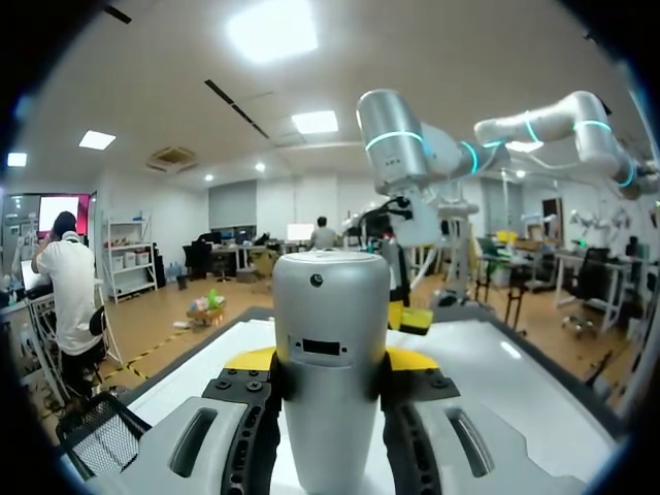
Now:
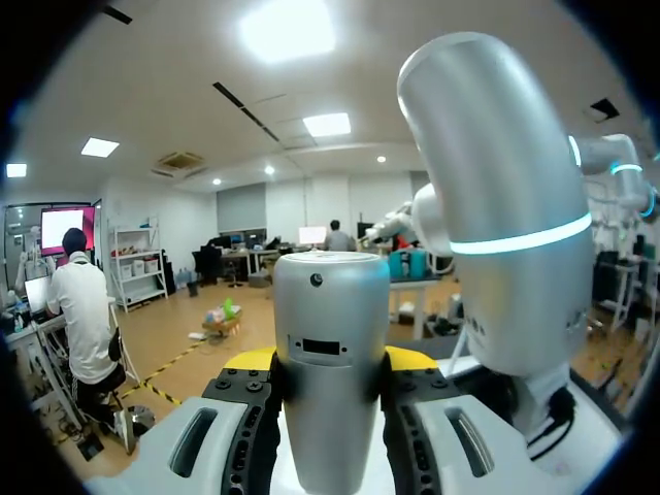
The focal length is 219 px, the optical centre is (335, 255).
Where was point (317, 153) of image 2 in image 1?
[306, 150]
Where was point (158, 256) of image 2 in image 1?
[149, 249]
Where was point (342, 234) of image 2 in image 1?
[329, 231]
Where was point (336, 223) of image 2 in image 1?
[323, 219]
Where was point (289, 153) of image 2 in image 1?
[279, 150]
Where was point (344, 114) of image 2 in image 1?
[332, 113]
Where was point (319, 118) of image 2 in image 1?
[307, 115]
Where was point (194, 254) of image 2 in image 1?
[185, 248]
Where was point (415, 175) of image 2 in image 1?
hidden
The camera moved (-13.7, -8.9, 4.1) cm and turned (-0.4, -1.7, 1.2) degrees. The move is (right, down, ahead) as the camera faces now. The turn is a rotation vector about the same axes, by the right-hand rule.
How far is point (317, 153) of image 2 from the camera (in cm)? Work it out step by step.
Same point in image 1: (306, 150)
Lens distortion: too large to triangulate
Depth by eye: about 364.3 cm
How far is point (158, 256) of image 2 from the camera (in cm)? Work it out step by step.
Same point in image 1: (149, 249)
Lens distortion: too large to triangulate
Depth by eye: about 352.0 cm
